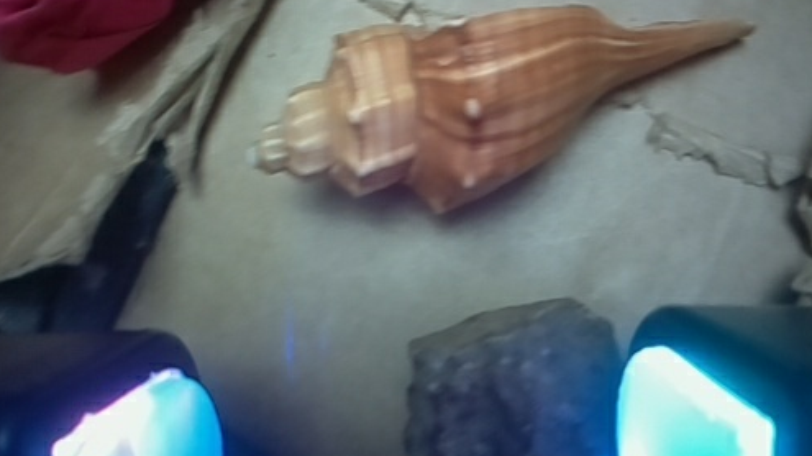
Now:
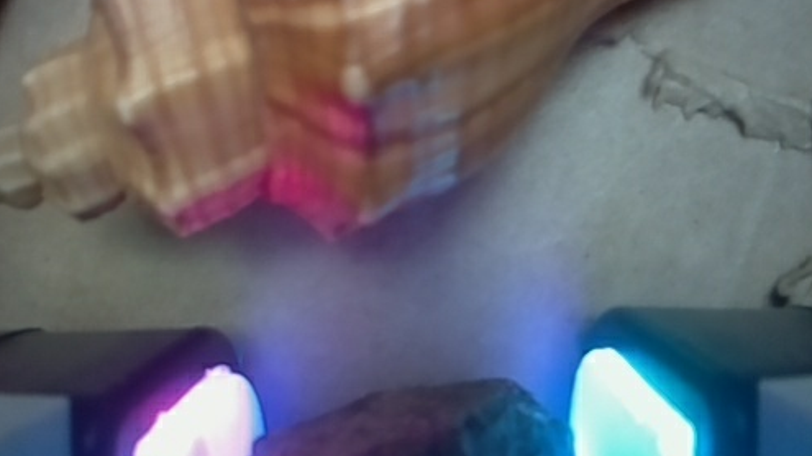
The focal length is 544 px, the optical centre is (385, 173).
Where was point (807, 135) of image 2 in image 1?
[761, 175]
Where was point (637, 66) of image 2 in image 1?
[644, 123]
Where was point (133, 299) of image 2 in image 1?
[306, 252]
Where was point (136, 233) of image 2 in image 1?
[312, 211]
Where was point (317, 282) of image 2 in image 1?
[425, 250]
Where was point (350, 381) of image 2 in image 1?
[441, 316]
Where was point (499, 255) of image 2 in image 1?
[545, 241]
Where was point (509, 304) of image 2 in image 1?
[550, 274]
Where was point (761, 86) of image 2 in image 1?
[730, 141]
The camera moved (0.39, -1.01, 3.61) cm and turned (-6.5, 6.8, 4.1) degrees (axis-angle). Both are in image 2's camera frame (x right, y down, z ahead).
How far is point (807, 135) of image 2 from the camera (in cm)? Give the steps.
Same point in image 1: (761, 175)
Lens distortion: too large to triangulate
Depth ≈ 6.1 cm
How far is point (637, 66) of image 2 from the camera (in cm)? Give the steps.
Same point in image 1: (644, 123)
Lens distortion: small
Without the rotation = (644, 123) rotated by (6.5, -6.8, -4.1) degrees = (566, 48)
Parallax in x = 566 − 637 = -71 px
Pixels from centre = 566 − 385 = 181 px
Depth = (focal length × move right − pixels from centre × move ahead) / parallax = (544 × 0.39 − 181 × 3.61) / (-71) = (212.16 − 653.41) / (-71) = -441.25 / (-71) = 6.2 cm
